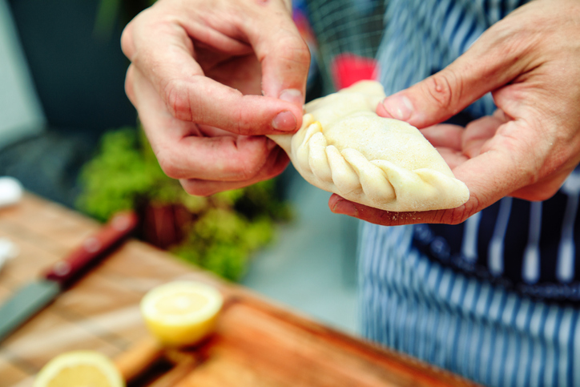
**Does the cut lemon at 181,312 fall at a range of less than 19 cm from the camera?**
no

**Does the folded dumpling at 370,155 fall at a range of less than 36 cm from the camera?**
yes

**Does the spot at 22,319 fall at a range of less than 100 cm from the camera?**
yes

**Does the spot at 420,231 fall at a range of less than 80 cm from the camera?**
yes

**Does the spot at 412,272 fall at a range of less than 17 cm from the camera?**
no

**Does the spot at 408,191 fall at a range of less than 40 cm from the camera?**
yes

